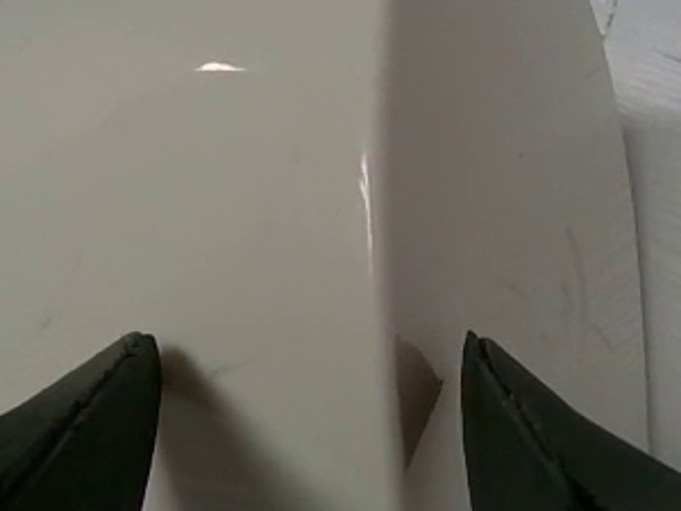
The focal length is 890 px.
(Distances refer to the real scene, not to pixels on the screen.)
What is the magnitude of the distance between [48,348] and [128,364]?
38 millimetres

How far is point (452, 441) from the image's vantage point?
0.147 m

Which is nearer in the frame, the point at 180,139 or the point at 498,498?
the point at 498,498

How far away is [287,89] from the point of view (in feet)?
0.469

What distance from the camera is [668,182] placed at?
0.352m

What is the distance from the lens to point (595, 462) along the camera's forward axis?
0.299ft

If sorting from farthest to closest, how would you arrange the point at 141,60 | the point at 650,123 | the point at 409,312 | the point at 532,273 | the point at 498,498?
1. the point at 650,123
2. the point at 532,273
3. the point at 141,60
4. the point at 409,312
5. the point at 498,498

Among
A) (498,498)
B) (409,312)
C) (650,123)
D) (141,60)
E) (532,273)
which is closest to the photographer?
(498,498)

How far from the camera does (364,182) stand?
13.4cm

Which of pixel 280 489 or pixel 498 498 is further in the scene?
pixel 280 489

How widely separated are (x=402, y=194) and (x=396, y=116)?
1.2cm

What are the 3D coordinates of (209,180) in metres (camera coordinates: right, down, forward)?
(-0.021, -0.012, 0.145)

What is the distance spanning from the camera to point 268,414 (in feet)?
0.452

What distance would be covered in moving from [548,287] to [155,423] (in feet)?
0.315

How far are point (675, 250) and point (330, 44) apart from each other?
246 millimetres

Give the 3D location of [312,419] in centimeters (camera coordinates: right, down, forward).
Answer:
(-0.4, 2.5, 13.5)

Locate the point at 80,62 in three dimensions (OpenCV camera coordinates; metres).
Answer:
(-0.049, -0.036, 0.168)

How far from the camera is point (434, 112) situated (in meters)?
0.151

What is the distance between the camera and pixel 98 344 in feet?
0.503

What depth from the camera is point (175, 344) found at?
0.145 metres

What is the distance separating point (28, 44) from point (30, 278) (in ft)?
0.165

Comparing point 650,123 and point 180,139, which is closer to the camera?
point 180,139

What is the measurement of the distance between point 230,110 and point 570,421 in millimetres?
75
